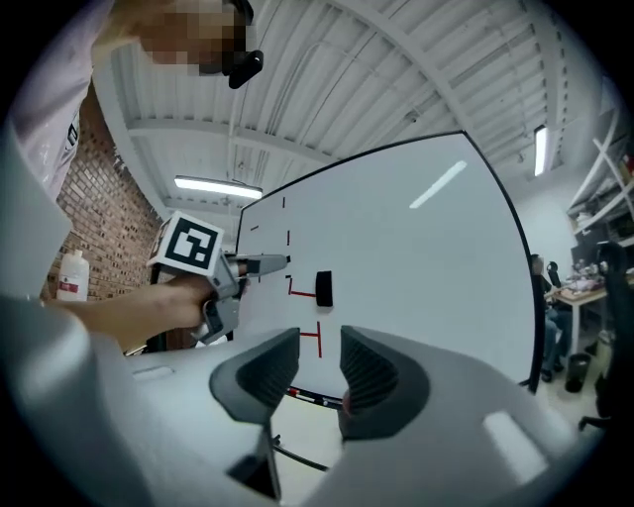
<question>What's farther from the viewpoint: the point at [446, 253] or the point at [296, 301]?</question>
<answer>the point at [296, 301]</answer>
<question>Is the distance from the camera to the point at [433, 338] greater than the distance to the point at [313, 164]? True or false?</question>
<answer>false</answer>
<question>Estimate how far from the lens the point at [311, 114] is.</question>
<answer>125.4 cm</answer>
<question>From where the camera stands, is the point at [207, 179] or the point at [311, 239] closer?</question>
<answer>the point at [311, 239]</answer>
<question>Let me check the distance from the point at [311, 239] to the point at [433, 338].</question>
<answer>49.1 cm</answer>
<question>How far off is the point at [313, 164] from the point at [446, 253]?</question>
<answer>186.5 cm</answer>
